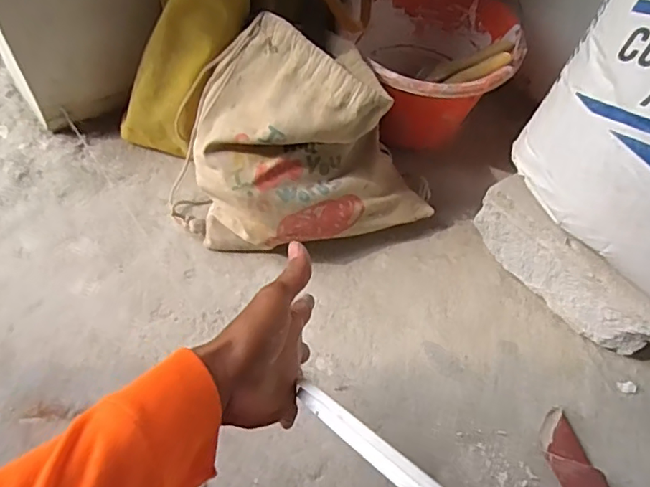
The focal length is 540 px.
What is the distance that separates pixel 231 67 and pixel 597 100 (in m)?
0.396

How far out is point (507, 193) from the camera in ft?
2.137

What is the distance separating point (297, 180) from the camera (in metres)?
0.650

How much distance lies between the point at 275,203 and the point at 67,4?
13.83 inches

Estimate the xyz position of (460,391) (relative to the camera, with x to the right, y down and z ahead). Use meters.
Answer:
(0.160, 0.174, 0.639)

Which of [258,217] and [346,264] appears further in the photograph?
[346,264]

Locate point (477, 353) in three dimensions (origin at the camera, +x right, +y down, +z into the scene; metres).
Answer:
(0.186, 0.134, 0.666)

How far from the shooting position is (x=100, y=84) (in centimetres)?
75.4

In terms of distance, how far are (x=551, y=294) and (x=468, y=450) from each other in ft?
0.721

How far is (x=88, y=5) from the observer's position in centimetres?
67.4

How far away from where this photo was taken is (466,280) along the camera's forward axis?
71.8cm

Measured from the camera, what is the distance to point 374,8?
2.608 ft

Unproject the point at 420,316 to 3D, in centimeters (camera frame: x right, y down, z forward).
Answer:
(12.0, 9.2, 68.6)

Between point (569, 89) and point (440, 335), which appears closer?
point (569, 89)

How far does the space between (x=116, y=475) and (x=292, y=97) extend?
1.407 ft

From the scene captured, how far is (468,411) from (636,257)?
0.245 m

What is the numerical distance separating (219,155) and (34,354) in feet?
1.002

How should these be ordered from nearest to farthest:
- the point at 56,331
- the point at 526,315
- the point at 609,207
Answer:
the point at 609,207, the point at 56,331, the point at 526,315

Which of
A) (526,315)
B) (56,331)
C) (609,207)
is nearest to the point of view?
(609,207)

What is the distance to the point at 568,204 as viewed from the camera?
0.585 meters

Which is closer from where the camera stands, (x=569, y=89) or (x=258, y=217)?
(x=569, y=89)

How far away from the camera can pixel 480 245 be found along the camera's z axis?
746mm

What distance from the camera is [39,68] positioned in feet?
2.260
